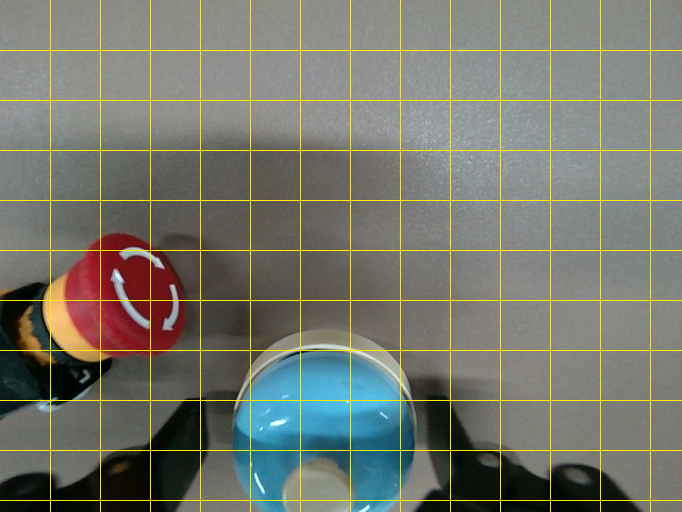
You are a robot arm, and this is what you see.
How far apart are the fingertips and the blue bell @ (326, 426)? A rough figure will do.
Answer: about 47 millimetres
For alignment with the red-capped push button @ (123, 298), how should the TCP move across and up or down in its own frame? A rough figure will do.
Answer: left 51 millimetres, up 54 millimetres
